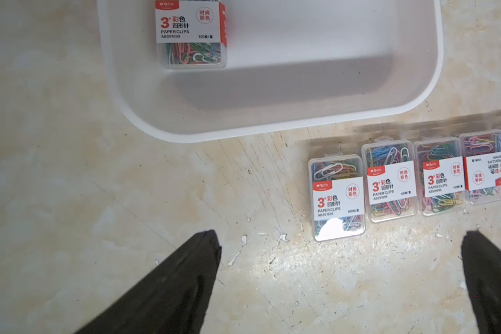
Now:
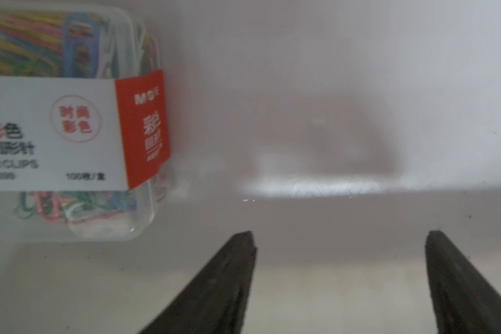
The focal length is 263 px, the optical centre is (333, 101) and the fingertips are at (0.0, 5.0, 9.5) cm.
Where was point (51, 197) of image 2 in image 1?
[188, 48]
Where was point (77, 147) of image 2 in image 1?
[204, 25]
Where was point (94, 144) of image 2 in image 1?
[210, 24]
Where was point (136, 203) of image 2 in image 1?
[221, 52]
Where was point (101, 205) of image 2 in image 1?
[207, 54]
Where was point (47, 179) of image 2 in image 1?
[192, 37]
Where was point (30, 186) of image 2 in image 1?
[185, 40]
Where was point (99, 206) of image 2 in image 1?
[205, 55]
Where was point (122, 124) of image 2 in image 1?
[219, 17]
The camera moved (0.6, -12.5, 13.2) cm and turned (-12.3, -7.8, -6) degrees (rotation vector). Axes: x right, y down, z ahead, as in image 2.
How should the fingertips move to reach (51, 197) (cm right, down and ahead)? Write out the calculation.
In image 1: (188, 48)
Lens distortion: small
Without the rotation = (188, 48) rotated by (12.3, 7.8, 6) degrees = (232, -23)
Parallax in y = -23 - 197 = -220 px
Pixels from centre = -23 - 101 = -124 px
Depth = (focal length * move down - pixels from centre * move ahead) / parallax = (263 * (-12.5) - (-124) * 13.2) / (-220) = (-3287.5 - (-1636.8)) / (-220) = -1650.7 / (-220) = 7.5 cm
Right of the camera = (x - centre x) * depth / focal length = (51 - 333) * 7.5 / 263 = -8.0 cm
Down from the camera = (y - centre y) * depth / focal length = (197 - 101) * 7.5 / 263 = 2.7 cm
From the fingertips = (right, down, depth) - fingertips = (-8.0, 2.7, 7.5) - (0.0, 5.0, 9.5) = (-8.0, -2.3, -2.0) cm
Between the fingers? no
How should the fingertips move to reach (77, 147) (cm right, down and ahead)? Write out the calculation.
In image 1: (204, 25)
Lens distortion: small, but non-square pixels can throw off triangulation
Depth ≈ 7.5 cm
Right of the camera = (x - centre x) * depth / focal length = (77 - 333) * 7.5 / 263 = -7.3 cm
Down from the camera = (y - centre y) * depth / focal length = (147 - 101) * 7.5 / 263 = 1.3 cm
From the fingertips = (right, down, depth) - fingertips = (-7.3, 1.3, 7.5) - (0.0, 5.0, 9.5) = (-7.3, -3.7, -2.0) cm
Between the fingers? no
